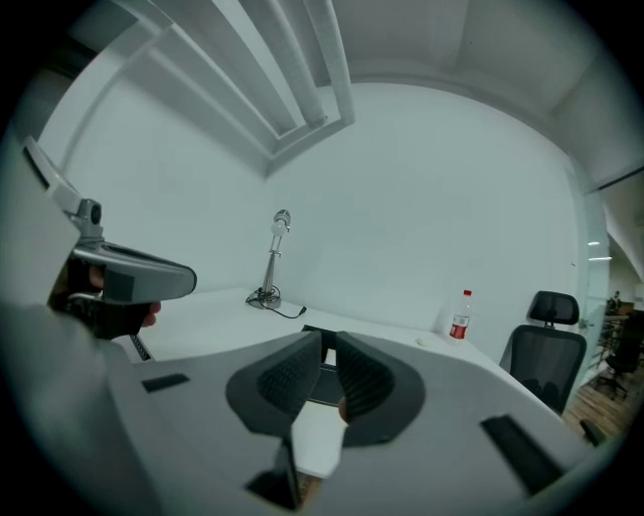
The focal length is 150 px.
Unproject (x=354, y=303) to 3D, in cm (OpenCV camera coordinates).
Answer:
(14.3, 22.3, 67.9)

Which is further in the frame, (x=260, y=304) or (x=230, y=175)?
(x=230, y=175)

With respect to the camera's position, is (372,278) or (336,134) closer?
(372,278)

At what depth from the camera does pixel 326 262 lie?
735mm

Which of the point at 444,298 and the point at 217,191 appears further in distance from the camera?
the point at 217,191

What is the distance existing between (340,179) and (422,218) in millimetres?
452

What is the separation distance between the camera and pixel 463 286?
54.5cm

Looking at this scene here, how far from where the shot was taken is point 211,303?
0.508 metres

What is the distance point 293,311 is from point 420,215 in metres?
0.728

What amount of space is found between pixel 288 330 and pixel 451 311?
708 mm

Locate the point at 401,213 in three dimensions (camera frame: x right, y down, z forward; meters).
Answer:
(0.366, -0.200, 0.652)

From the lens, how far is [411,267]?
62.3 cm

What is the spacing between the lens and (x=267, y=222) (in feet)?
2.837

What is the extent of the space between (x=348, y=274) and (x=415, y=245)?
1.094ft

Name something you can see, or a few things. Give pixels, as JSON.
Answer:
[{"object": "container", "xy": [324, 365]}]

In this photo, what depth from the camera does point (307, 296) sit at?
2.450 ft

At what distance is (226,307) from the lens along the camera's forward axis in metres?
0.517

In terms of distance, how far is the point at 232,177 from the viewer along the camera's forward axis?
2.254 ft
